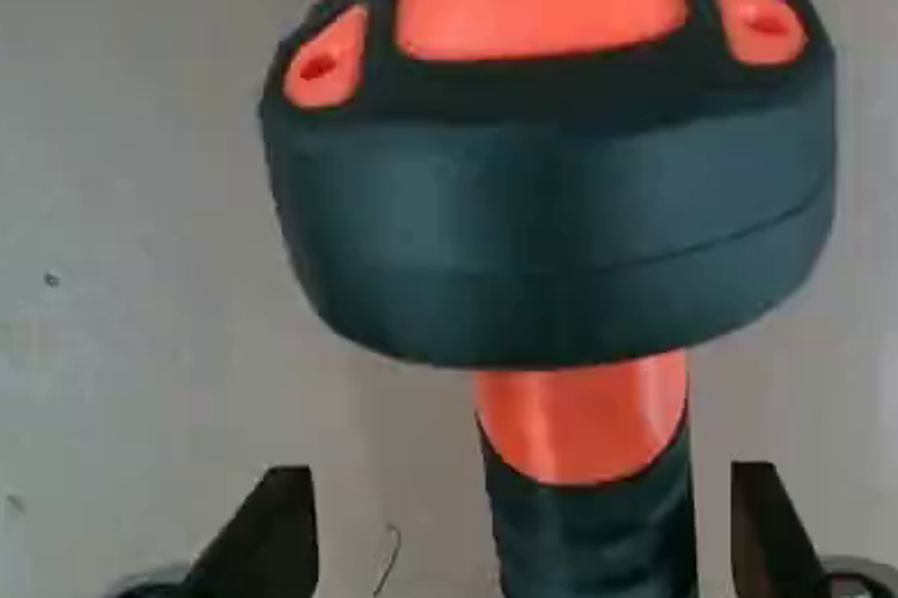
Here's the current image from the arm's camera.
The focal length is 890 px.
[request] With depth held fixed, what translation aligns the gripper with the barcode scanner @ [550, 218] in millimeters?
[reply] 6 millimetres to the right, 57 millimetres up
